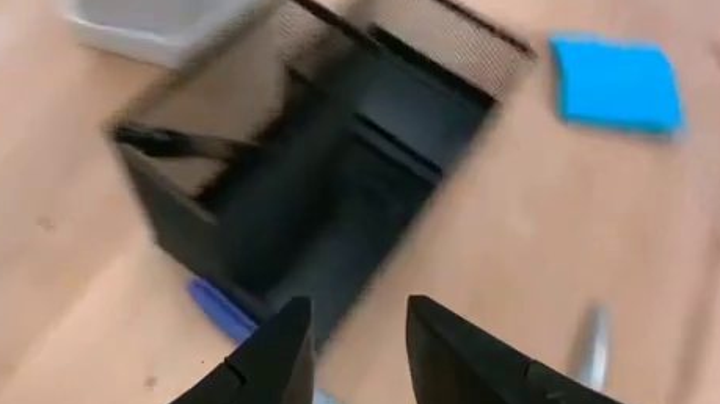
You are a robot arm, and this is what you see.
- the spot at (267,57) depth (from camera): 225 millimetres
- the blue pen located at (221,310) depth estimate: 239 millimetres
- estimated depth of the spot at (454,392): 78 millimetres
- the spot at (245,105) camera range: 229 millimetres
